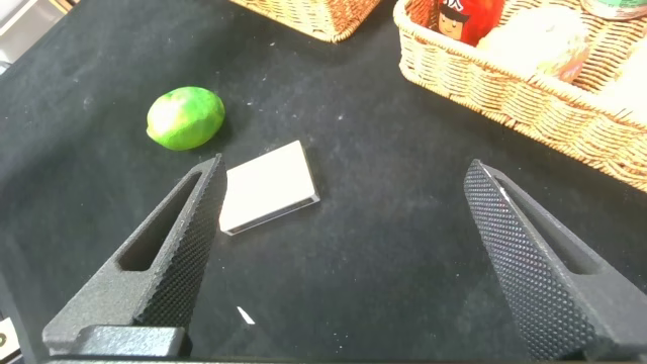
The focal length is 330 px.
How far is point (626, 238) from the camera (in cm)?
22.5
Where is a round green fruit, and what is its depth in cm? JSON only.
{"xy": [185, 118], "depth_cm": 33.7}
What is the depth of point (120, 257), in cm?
8.4
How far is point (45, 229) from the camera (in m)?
0.40
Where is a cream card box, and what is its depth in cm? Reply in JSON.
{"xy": [268, 187], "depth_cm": 31.2}
